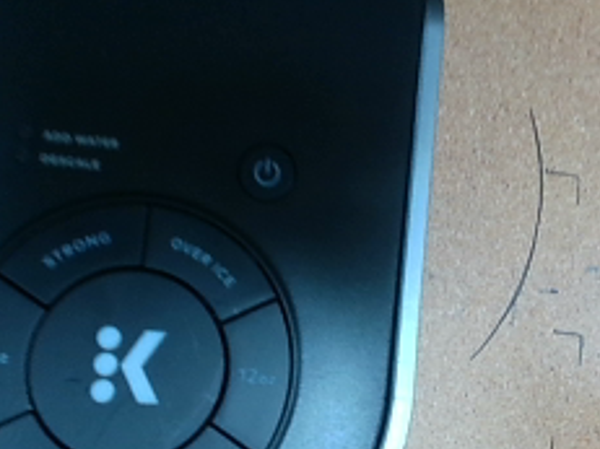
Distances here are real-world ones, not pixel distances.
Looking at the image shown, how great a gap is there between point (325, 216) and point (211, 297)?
1.16 inches

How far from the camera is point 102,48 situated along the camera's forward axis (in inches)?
6.39

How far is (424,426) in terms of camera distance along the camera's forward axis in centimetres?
48.6

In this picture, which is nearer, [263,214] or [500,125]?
[263,214]

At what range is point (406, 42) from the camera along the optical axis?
0.569 ft

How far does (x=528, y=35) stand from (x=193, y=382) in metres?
0.409

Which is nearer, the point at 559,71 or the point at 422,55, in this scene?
the point at 422,55

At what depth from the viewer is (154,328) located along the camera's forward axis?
160mm

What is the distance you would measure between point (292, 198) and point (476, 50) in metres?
0.364

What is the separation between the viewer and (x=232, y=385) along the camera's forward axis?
0.533 ft

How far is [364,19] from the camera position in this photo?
0.172 m

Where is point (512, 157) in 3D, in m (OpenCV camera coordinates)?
(0.132, -0.042, 0.500)

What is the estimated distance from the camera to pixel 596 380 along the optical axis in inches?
19.89

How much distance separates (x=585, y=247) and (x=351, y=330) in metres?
0.377

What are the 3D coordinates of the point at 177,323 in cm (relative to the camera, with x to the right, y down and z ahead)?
(-2.5, 2.0, 16.1)

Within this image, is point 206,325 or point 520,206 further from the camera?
point 520,206

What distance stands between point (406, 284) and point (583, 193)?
0.371m

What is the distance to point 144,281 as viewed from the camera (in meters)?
0.160

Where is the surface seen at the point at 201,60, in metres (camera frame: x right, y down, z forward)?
(-0.021, -0.034, 0.166)

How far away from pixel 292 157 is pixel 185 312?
0.039 meters

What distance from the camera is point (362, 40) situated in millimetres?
172
